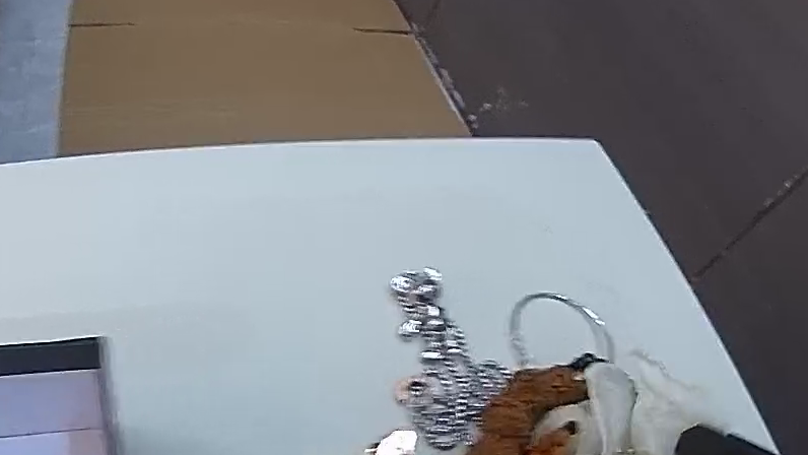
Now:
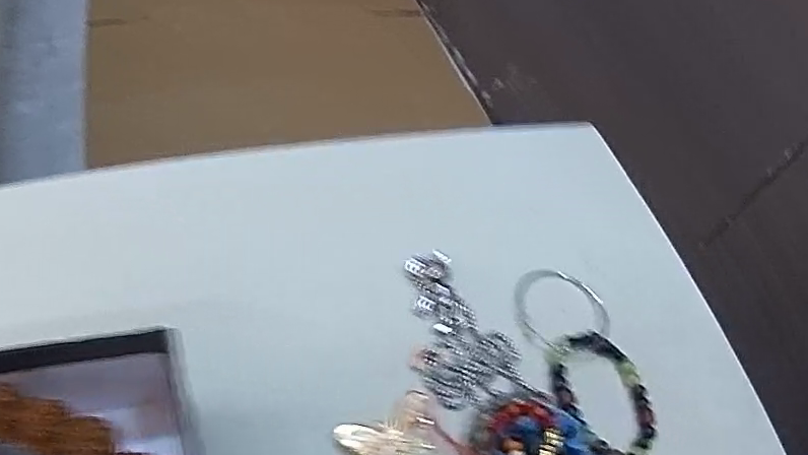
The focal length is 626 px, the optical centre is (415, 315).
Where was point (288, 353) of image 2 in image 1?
[253, 376]
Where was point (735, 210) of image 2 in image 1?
[729, 241]
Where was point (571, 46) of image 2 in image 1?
[564, 69]
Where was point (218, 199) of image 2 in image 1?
[183, 197]
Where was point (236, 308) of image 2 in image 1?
[195, 321]
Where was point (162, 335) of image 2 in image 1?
[98, 346]
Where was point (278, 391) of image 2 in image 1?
[240, 419]
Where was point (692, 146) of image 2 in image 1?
[687, 175]
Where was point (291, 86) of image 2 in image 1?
[274, 100]
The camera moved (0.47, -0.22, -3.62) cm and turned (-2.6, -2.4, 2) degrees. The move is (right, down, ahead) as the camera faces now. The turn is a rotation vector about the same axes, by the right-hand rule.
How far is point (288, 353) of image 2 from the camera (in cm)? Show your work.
Same point in image 1: (253, 376)
Lens distortion: small
Without the rotation = (253, 376) rotated by (2.6, 2.4, -2) degrees = (283, 352)
Parallax in x = 283 - 288 = -5 px, too small to triangulate
Depth by eye: about 26.1 cm
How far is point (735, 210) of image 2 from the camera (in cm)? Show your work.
Same point in image 1: (729, 241)
Lens distortion: too large to triangulate
Depth by eye: about 68.9 cm
